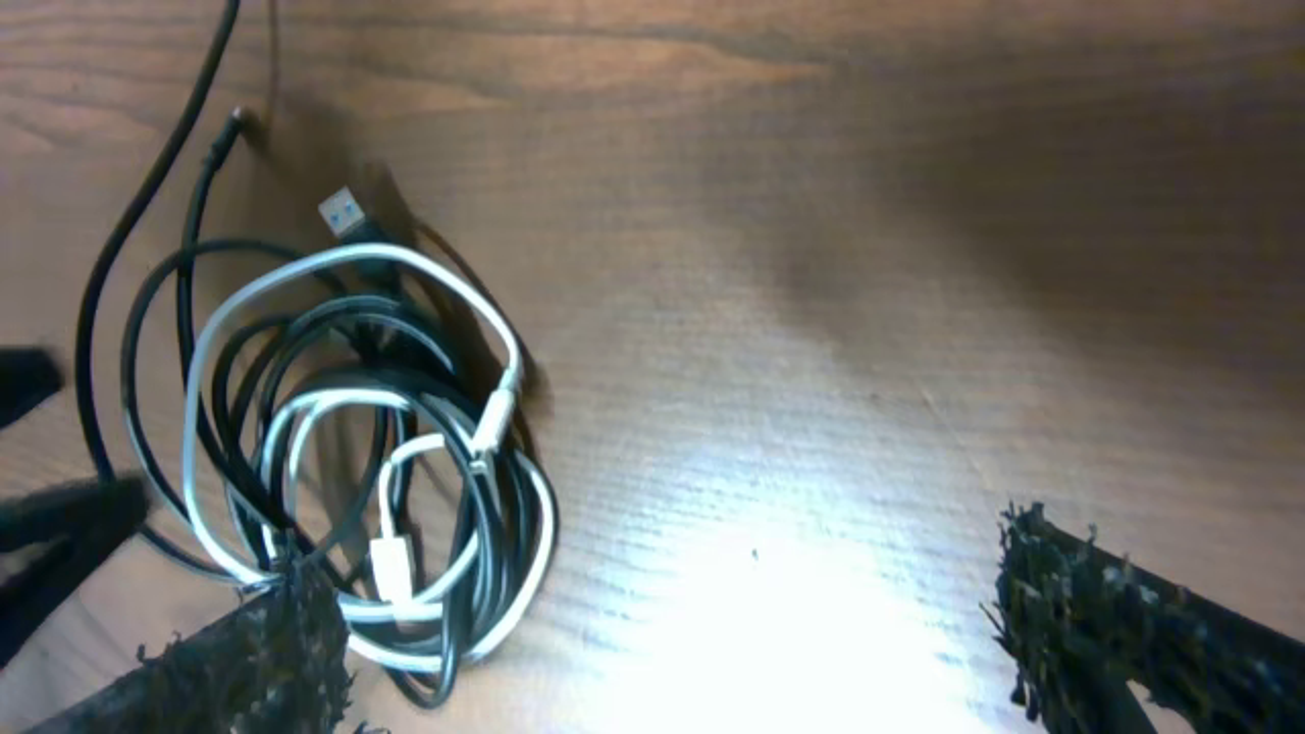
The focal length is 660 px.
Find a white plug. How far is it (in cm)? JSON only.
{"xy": [392, 549], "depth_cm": 23.1}
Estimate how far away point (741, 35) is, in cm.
17.7
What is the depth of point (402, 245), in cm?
23.1
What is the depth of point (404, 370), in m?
0.218
